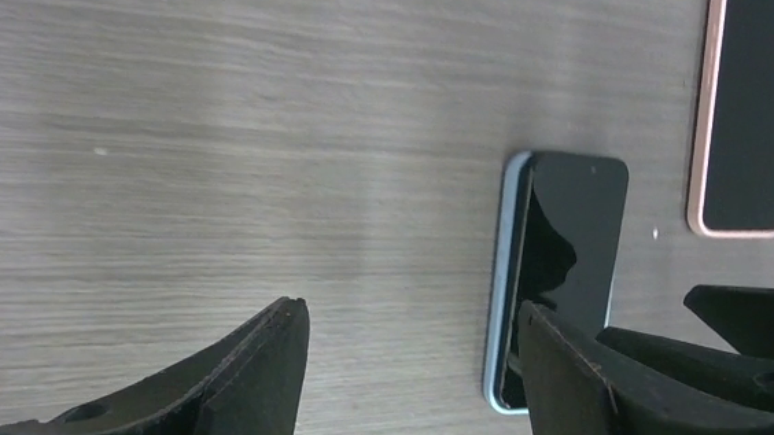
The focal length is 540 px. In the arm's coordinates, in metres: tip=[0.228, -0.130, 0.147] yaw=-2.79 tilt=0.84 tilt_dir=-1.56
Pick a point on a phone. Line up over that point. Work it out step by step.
Phone: at (756, 51)
Going straight down, the gripper lands at: (321, 256)
Gap right in the picture ≈ 0.275 m
Gap up in the picture ≈ 0.124 m
Picture right, in the arm's axes = (cos(yaw), sin(yaw)) = (cos(-2.79), sin(-2.79)) = (-0.939, -0.344)
Picture up, in the arm's axes = (-sin(yaw), cos(yaw)) = (0.344, -0.939)
Move = gap right × picture right + gap up × picture up = 0.275 × (-0.939, -0.344) + 0.124 × (0.344, -0.939) = (-0.216, -0.211) m
Goal = tip + move = (0.228, -0.130) + (-0.216, -0.211) = (0.012, -0.341) m
Length of the move = √((-0.216)² + (-0.211)²) = 0.302 m
Lined up already (within 0.02 m)? 0.302 ≥ 0.02, so no
